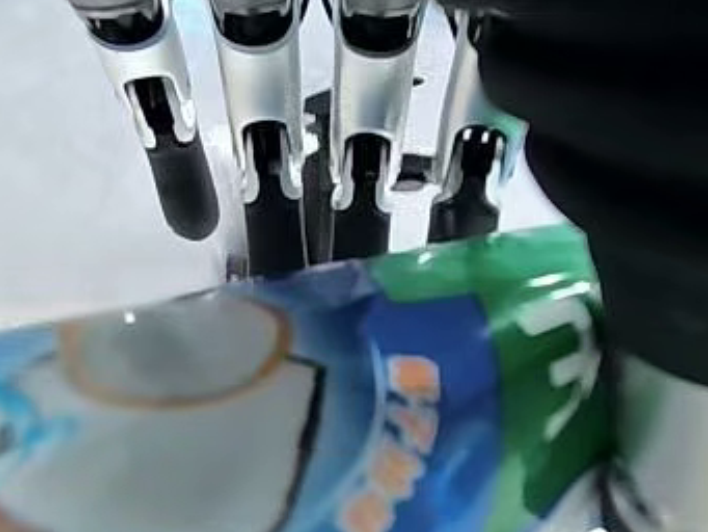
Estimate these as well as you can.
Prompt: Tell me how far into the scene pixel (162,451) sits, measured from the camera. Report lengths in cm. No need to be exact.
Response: Approximately 7 cm

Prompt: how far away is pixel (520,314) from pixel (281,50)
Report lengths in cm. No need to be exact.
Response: Approximately 8 cm

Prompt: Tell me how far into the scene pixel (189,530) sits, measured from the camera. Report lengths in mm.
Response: Approximately 65 mm

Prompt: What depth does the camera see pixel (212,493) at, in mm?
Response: Approximately 68 mm

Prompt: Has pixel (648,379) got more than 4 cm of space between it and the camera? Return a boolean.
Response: True

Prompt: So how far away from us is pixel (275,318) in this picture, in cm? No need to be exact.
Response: Approximately 9 cm

